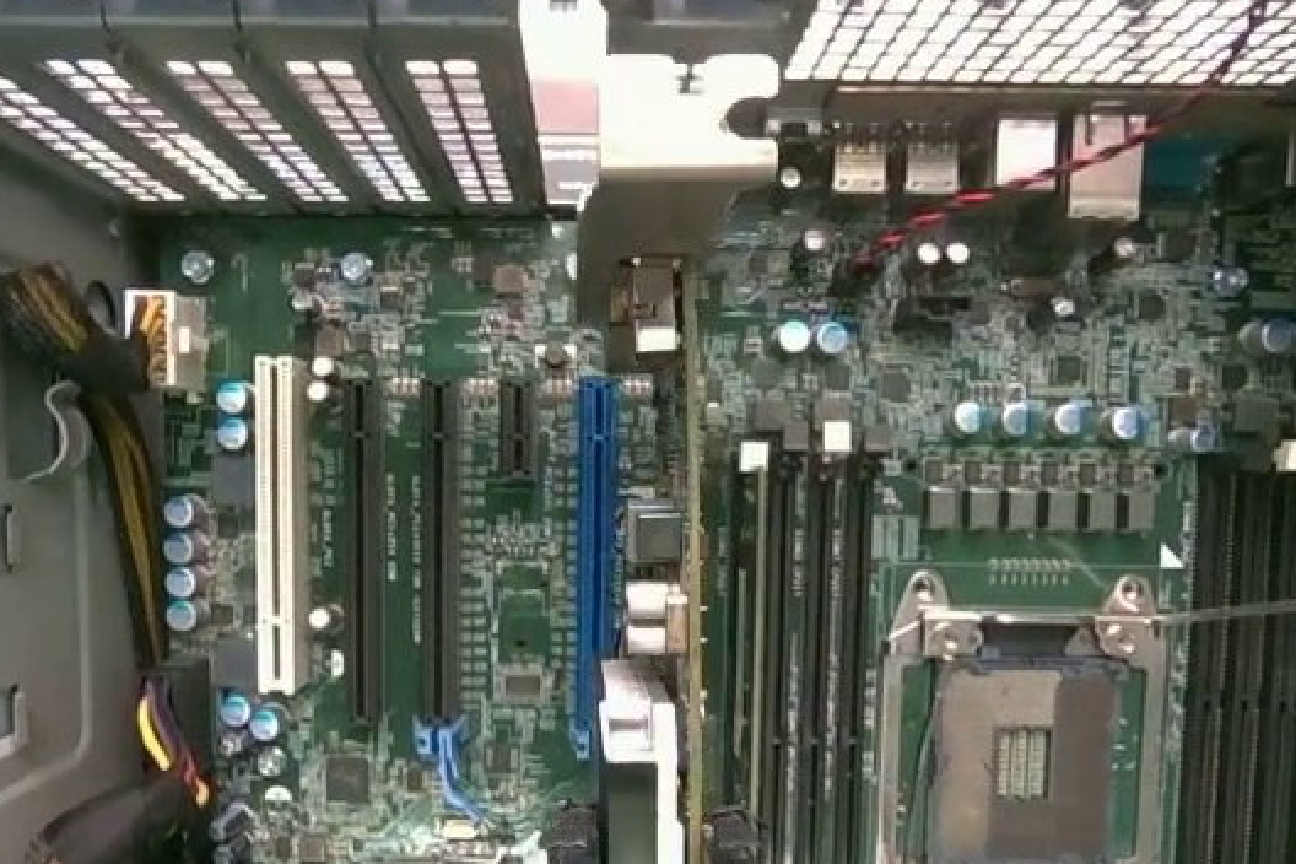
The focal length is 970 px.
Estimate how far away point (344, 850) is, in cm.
26.4
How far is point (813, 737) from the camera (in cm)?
25.9
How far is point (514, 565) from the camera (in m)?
0.259
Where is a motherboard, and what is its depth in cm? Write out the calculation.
Location: (1019, 455)
Opposite edges: (170, 601), (1294, 601)
Size in the image = 1294 − 170 = 1124 px
Real size ≈ 29.9 cm
Depth = focal length × real size ÷ size in the image = 970 × 29.9 ÷ 1124 = 25.8 cm
